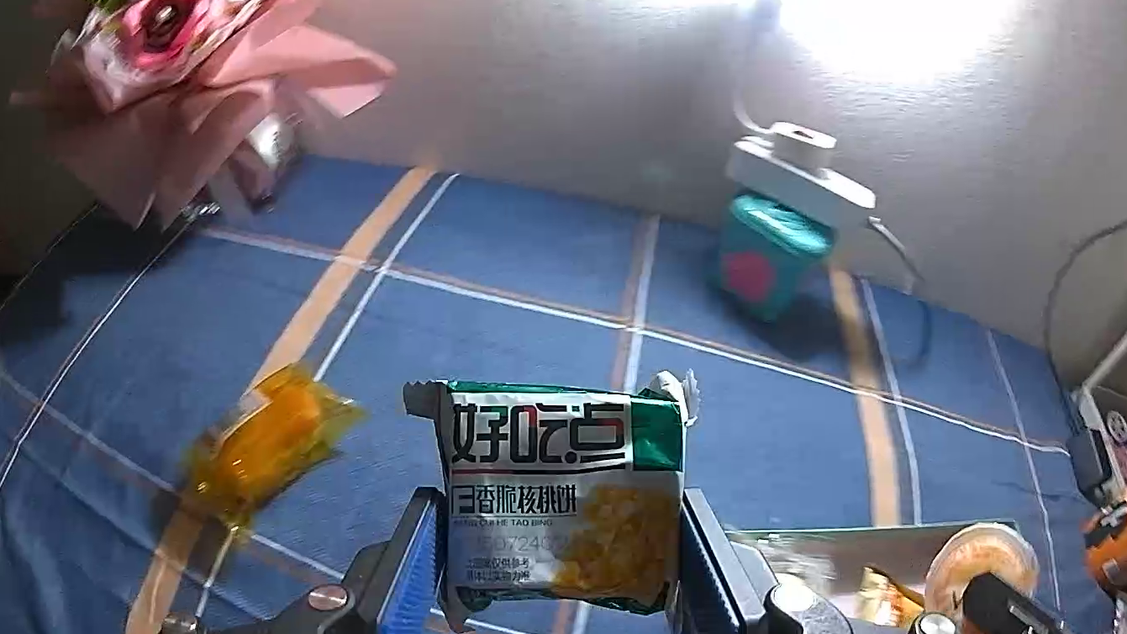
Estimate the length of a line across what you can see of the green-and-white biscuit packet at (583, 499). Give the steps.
Physical size ≈ 5.2 cm
Opposite edges: (447, 504), (683, 496)
Apparent size = √((683 - 447)² + (504 - 496)²) = 236 px
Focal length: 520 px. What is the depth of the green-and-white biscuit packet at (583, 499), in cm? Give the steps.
Depth = focal length × physical size / apparent size = 520 × 5.2 / 236 = 11.5 cm
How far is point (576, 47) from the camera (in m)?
0.372
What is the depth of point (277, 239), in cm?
39.9
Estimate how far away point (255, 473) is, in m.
0.240
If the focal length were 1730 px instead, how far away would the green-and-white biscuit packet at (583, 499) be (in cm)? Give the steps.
Depth = focal length × physical size / apparent size = 1730 × 5.2 / 236 = 38.1 cm
